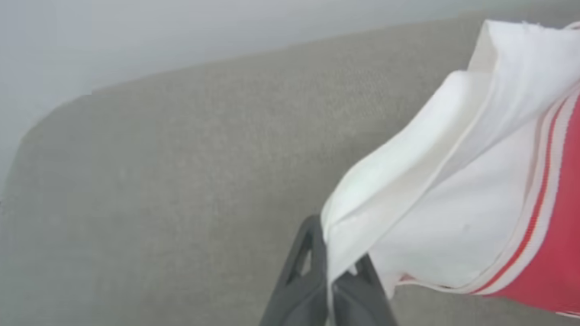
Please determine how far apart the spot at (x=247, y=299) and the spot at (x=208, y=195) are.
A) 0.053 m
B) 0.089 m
B)

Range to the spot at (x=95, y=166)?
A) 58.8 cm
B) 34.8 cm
B)

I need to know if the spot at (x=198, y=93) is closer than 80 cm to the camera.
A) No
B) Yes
B)

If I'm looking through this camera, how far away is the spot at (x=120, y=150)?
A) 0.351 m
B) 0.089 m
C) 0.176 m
A)

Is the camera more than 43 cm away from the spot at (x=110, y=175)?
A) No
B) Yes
A)

